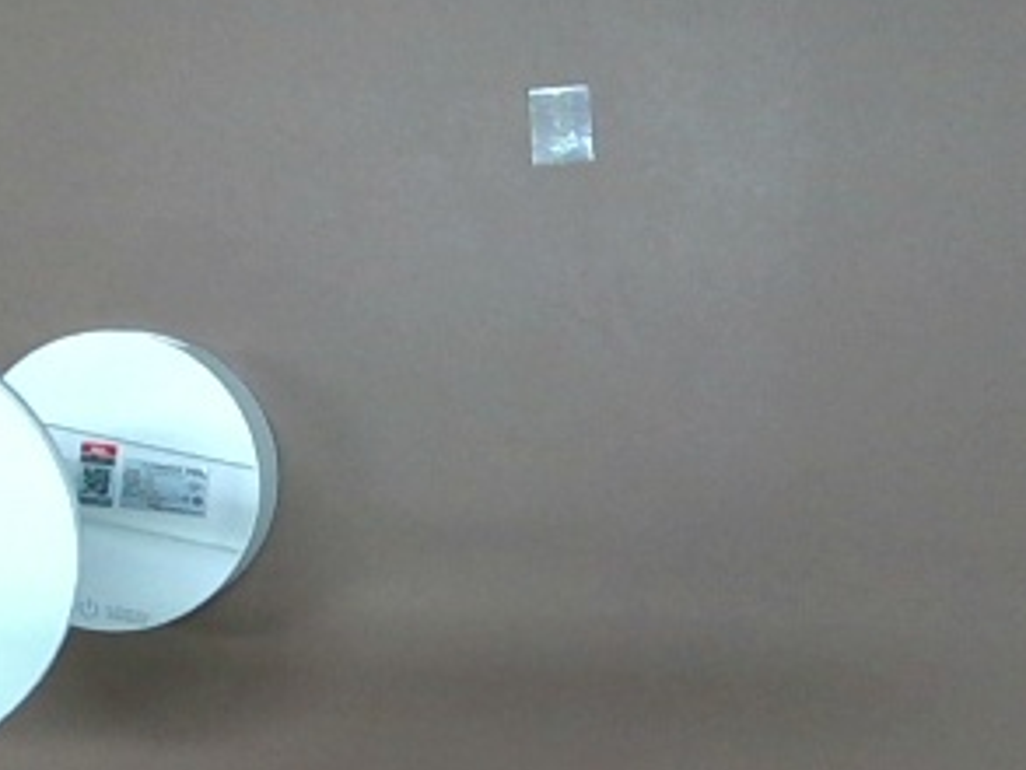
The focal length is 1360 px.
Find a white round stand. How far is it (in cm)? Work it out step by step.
Location: (159, 435)
Opposite edges: (119, 334), (195, 607)
Apparent size = sqrt((195 - 119)^2 + (607 - 334)^2) = 283 px
Actual size: about 10.9 cm
Depth = focal length * actual size / apparent size = 1360 * 10.9 / 283 = 52.4 cm
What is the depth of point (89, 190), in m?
0.549
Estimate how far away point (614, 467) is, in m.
0.543
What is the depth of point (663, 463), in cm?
54.1
